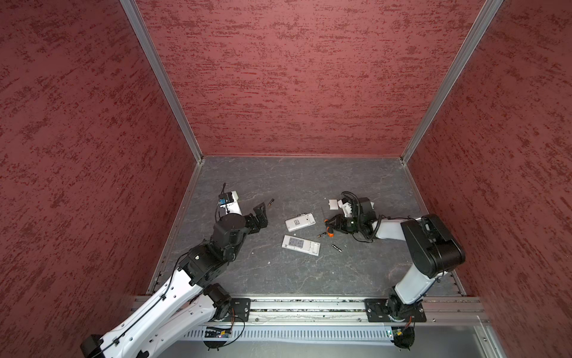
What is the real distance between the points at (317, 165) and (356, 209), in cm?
45.2
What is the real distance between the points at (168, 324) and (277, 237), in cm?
47.7
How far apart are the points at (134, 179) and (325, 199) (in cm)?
78.4
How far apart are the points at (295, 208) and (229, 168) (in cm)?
44.1
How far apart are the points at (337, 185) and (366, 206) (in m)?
0.337
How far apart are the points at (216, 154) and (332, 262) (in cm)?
87.4
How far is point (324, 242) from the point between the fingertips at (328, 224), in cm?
8.2
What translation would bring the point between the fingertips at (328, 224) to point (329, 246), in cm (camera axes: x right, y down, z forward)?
-0.1, 8.3, -5.1
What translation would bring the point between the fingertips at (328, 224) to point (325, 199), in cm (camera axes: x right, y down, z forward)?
0.5, -9.8, 10.1
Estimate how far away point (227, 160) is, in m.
1.218
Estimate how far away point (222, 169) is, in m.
1.185
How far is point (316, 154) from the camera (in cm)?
126.7
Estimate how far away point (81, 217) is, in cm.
57.3
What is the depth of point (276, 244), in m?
0.912
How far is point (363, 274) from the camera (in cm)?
83.5
